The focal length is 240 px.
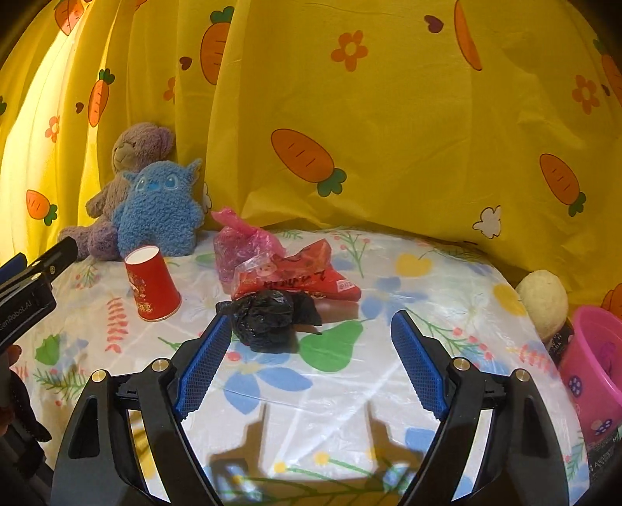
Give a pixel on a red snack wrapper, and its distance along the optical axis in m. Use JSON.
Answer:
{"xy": [307, 278], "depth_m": 0.236}

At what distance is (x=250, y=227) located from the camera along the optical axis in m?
0.309

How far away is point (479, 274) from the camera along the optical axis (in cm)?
33.0

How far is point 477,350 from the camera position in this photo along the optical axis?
221 millimetres

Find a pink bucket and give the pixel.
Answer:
(595,374)

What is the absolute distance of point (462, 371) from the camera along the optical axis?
6.4 centimetres

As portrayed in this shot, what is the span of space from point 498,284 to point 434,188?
19.8 centimetres

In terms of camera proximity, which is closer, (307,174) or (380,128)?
(380,128)

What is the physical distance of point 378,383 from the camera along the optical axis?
0.204 meters

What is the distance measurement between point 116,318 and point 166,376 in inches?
11.78

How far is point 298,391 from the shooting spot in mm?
198

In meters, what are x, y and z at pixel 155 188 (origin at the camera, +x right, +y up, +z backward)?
(-0.288, 0.125, -0.372)

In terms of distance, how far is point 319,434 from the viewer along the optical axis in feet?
0.521

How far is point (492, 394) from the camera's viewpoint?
0.179 ft

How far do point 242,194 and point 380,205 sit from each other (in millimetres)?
243

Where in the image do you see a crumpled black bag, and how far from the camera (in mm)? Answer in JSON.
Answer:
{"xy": [266, 317], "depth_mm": 212}

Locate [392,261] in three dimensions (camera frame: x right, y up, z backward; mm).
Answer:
(141, -11, -390)

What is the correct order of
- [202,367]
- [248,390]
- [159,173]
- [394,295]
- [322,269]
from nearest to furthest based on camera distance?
[202,367], [248,390], [322,269], [394,295], [159,173]

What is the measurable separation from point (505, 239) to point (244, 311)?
436 mm

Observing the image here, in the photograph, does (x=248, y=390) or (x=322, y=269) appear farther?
(x=322, y=269)
